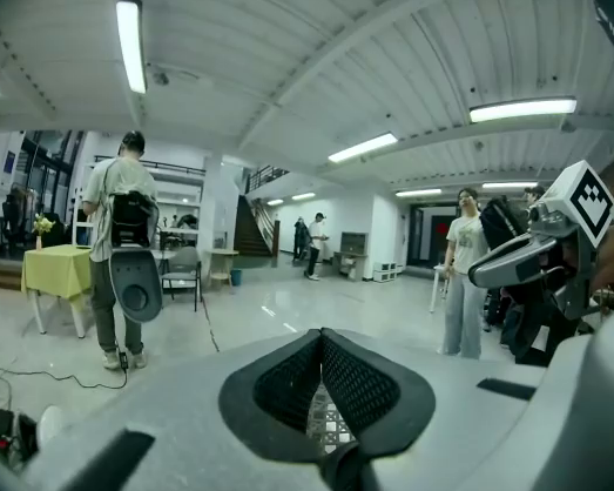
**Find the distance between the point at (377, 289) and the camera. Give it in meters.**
3.75 m

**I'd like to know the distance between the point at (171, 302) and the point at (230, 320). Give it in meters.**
0.97 m

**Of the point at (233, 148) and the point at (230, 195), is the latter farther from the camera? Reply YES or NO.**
YES

